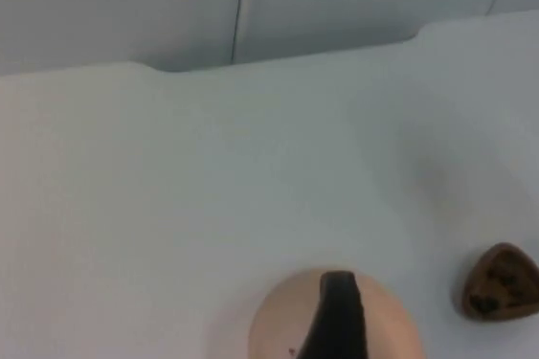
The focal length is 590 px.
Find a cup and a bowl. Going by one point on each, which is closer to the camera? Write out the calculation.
Cup: pixel (505, 281), depth ≈ 60.2 cm
Bowl: pixel (400, 335), depth ≈ 49.5 cm
Compare the depths: 49.5 < 60.2
Closer: bowl
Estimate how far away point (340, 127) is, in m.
0.702
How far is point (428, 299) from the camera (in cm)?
58.1
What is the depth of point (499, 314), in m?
0.565
